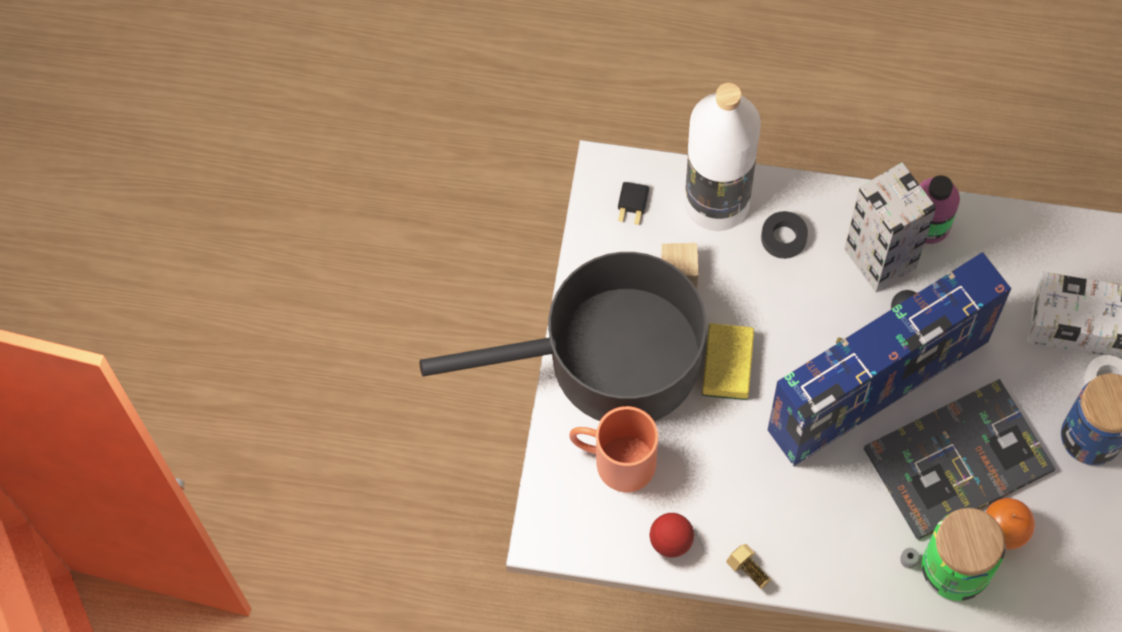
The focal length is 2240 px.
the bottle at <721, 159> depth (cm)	279
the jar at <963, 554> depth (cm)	269
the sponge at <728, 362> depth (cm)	289
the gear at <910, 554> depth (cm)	281
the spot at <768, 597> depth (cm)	281
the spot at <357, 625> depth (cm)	367
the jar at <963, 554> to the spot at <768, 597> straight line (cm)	26
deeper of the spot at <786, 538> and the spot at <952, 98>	spot at <952, 98>
